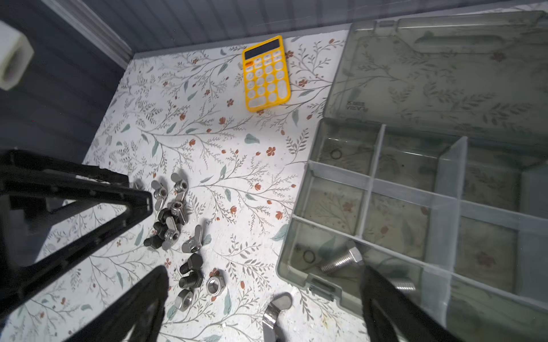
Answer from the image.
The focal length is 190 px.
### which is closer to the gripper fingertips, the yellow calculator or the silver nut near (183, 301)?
the silver nut

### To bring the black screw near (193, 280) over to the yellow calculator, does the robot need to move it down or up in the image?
up

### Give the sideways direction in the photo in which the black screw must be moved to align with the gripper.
right

